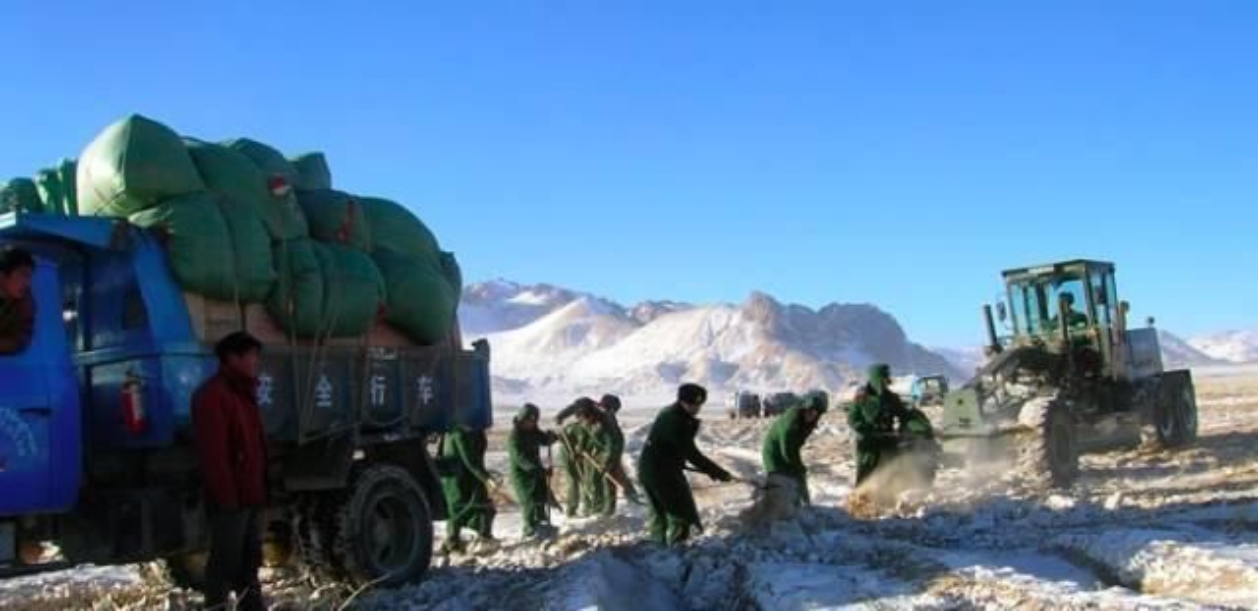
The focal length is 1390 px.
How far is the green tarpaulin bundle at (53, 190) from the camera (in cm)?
824.2
